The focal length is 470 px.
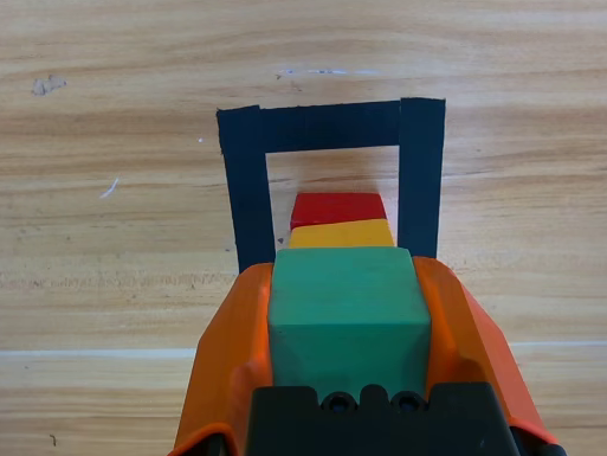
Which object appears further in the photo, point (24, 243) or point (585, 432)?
point (585, 432)

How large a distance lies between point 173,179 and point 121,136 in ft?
0.100

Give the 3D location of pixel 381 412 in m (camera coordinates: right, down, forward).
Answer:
(0.013, 0.030, 0.073)

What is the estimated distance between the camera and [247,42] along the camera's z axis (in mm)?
204

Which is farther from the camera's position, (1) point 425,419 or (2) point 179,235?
(2) point 179,235

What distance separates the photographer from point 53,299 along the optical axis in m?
0.259

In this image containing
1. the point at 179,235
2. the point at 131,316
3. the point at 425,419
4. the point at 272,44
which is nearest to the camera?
the point at 425,419

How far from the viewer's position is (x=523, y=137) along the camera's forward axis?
21.0 cm

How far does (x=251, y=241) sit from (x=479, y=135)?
12.0 centimetres

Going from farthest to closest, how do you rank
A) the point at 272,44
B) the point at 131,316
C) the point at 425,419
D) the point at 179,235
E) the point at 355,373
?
the point at 131,316 > the point at 179,235 > the point at 272,44 > the point at 355,373 > the point at 425,419

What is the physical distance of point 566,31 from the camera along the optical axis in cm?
19.3

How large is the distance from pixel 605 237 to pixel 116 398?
28.7 cm

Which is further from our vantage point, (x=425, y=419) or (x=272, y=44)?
(x=272, y=44)

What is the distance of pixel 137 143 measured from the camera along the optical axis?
0.224 metres

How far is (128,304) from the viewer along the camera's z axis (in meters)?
0.256

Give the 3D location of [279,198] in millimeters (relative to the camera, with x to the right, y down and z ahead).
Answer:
(-11, -14, 228)

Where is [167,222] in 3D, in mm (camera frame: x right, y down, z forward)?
(-69, -3, 237)

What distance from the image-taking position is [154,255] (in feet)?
0.802

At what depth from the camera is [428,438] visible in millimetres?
68

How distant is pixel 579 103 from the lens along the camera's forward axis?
203 mm

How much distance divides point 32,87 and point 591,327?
303 millimetres

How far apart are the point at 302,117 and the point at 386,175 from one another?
47mm

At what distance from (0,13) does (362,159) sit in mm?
170
